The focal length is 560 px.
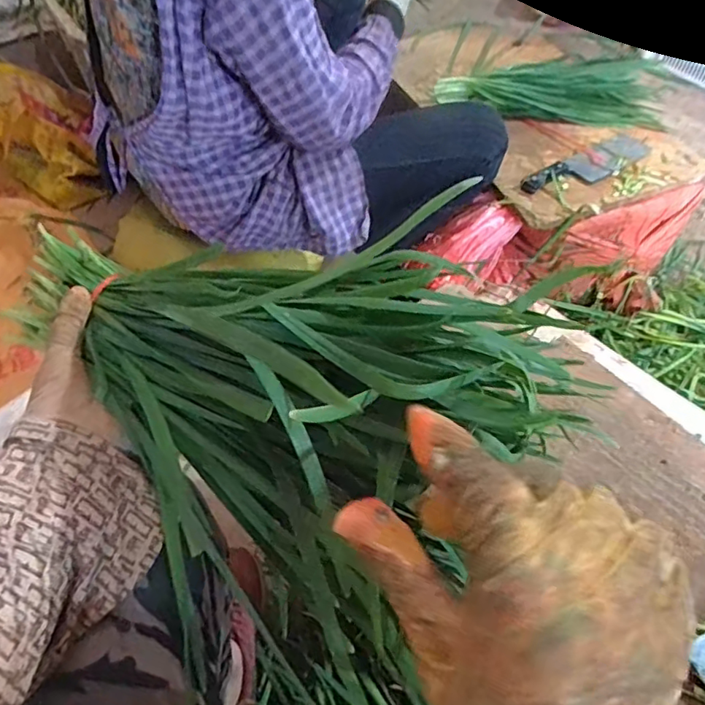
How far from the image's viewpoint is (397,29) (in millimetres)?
806

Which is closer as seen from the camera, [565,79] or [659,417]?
[659,417]

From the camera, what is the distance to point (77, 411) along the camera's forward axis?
37.8cm

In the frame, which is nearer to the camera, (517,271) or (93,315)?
(93,315)

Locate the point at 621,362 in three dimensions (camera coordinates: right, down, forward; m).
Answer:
(0.354, 0.013, 0.731)

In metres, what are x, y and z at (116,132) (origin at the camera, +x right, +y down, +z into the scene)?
(-0.341, -0.318, 0.802)

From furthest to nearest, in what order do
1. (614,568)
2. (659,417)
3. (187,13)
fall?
(659,417), (187,13), (614,568)

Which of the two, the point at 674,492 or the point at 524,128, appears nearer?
the point at 674,492

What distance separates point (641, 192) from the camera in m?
0.952

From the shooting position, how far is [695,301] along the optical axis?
112.8 cm

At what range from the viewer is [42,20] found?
1343 millimetres

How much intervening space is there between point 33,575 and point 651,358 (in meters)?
0.993

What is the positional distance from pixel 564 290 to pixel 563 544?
949mm

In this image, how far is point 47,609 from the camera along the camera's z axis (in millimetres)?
319

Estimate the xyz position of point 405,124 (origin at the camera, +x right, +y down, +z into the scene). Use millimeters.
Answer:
(82, -352, 856)

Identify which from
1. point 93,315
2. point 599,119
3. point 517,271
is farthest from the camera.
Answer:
point 599,119

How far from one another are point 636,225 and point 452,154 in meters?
0.379

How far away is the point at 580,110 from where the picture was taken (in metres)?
1.095

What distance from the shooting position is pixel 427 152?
0.865 m

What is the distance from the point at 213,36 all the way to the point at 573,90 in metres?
0.797

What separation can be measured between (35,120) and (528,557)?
1.460 m

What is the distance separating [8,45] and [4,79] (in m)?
0.205

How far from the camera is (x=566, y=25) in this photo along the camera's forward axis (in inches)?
79.41
